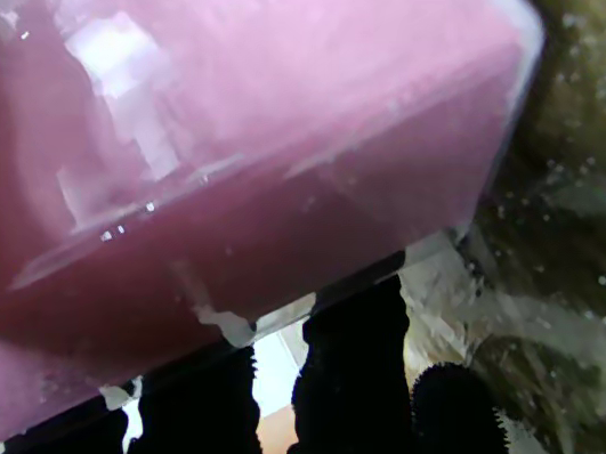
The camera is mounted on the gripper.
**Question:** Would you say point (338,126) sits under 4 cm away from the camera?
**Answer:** No

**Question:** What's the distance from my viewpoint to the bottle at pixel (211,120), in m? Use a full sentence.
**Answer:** Along the camera's viewing axis, the bottle at pixel (211,120) is 0.076 m out.

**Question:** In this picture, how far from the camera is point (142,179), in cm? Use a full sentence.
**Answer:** The range from the camera to point (142,179) is 7.2 cm.

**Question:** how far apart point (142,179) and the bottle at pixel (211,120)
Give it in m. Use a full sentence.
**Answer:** The distance of point (142,179) from the bottle at pixel (211,120) is about 0.011 m.

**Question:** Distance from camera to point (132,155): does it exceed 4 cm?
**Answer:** Yes

